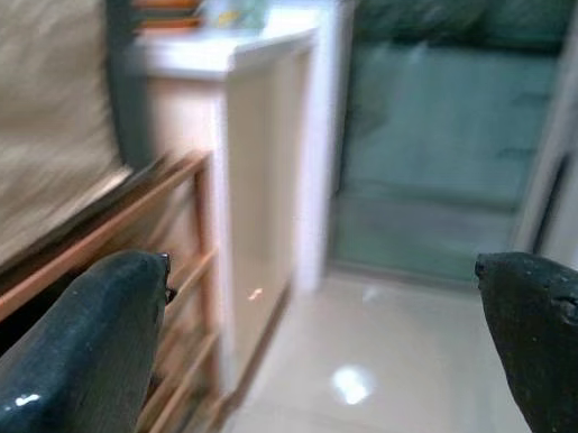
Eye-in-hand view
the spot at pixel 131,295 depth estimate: 8 centimeters
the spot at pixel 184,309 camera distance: 78 centimeters
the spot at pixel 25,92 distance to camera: 39 centimeters
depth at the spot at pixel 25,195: 40 centimeters
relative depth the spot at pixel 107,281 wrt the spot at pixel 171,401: -70 centimeters
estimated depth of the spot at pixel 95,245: 50 centimeters
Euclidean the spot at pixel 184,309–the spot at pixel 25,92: 48 centimeters
